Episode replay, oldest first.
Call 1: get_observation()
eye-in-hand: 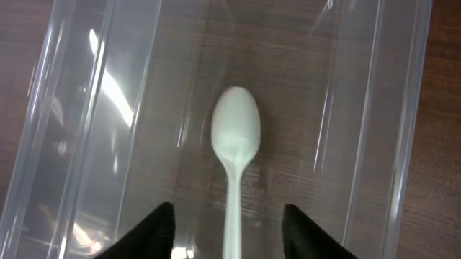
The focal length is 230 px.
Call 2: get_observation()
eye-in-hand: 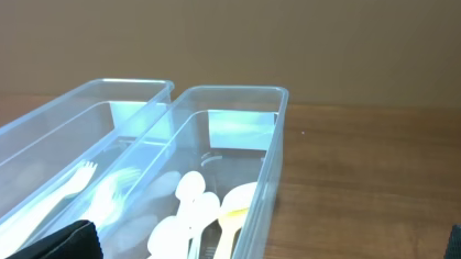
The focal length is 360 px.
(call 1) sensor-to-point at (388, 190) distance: 17.7 cm.
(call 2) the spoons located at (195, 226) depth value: 36.5 cm.
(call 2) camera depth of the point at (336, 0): 53.0 cm.
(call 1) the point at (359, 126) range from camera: 18.3 cm.
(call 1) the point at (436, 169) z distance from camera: 17.3 cm.
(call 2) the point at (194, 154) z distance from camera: 49.8 cm.
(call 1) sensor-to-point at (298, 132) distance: 18.9 cm.
